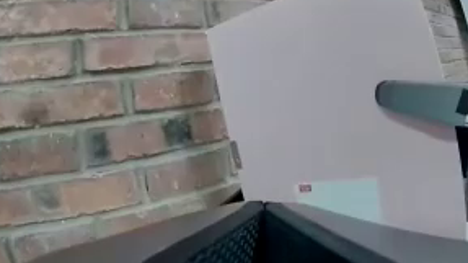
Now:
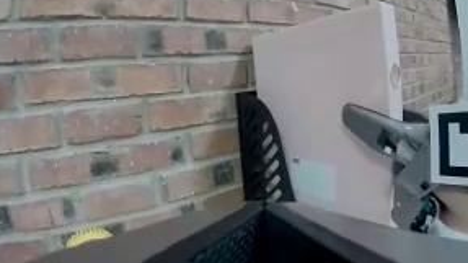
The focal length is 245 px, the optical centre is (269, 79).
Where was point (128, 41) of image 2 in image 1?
[66, 152]
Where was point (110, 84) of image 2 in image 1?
[54, 204]
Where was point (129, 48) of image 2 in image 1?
[69, 160]
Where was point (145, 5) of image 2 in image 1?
[83, 104]
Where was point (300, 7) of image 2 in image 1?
hidden
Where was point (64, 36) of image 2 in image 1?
out of view
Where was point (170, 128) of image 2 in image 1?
hidden
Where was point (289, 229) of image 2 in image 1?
on the gripper
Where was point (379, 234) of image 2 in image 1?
on the gripper
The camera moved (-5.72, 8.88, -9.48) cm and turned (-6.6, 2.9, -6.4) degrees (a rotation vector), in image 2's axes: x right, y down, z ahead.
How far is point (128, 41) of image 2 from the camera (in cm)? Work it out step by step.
In image 1: (66, 152)
Lens distortion: too large to triangulate
Estimated depth ≈ 33.5 cm
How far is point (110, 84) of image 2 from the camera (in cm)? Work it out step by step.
In image 1: (54, 204)
Lens distortion: too large to triangulate
Estimated depth ≈ 31.9 cm
